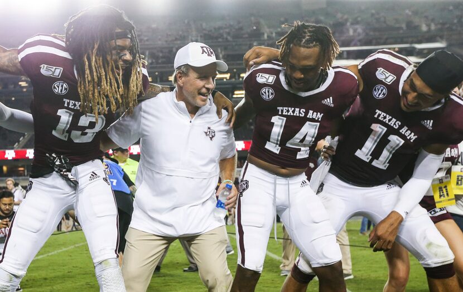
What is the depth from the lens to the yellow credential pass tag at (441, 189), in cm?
428.5
